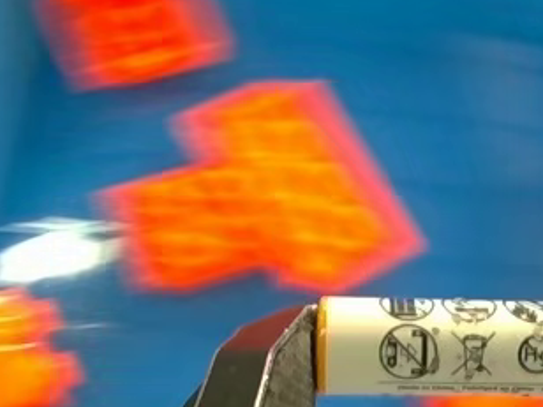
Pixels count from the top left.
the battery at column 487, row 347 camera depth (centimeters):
9.0
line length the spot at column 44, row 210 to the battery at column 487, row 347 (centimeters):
13.1
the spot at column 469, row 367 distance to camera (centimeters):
9.1
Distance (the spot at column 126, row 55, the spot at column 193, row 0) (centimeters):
2.8
